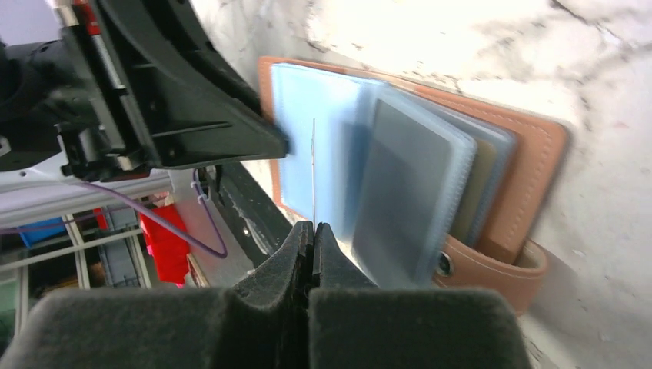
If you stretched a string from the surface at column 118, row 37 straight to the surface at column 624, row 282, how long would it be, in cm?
23.8

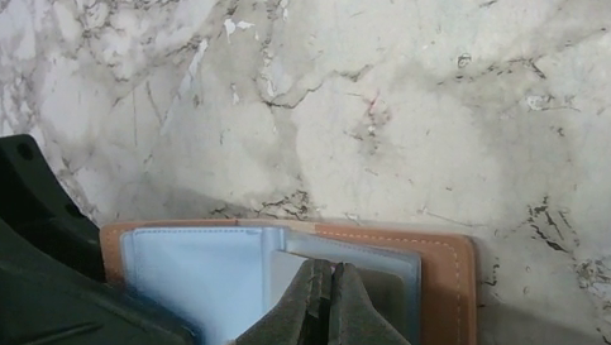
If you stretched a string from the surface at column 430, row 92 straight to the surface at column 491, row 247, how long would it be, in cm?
4.4

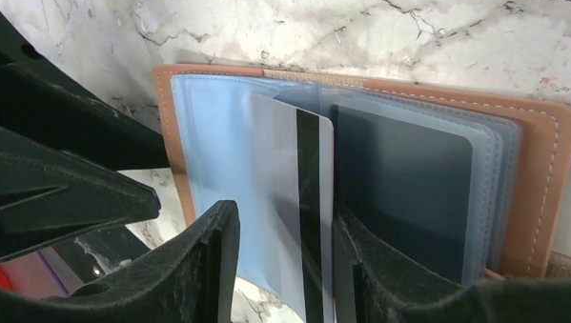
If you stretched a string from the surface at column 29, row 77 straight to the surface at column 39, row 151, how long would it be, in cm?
4.0

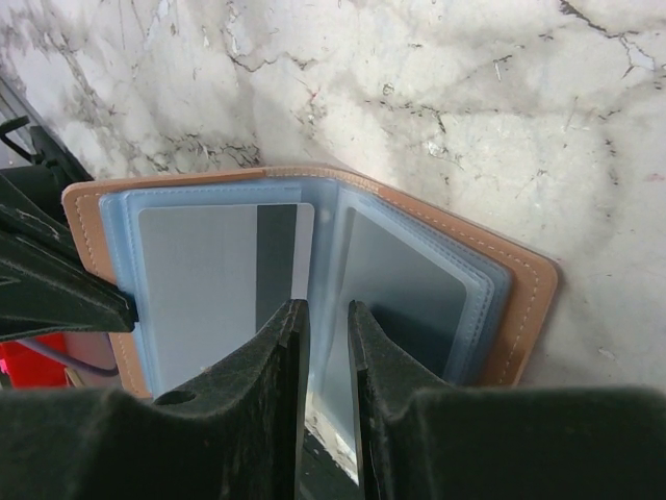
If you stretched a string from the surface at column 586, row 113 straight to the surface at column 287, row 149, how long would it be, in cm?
10.6

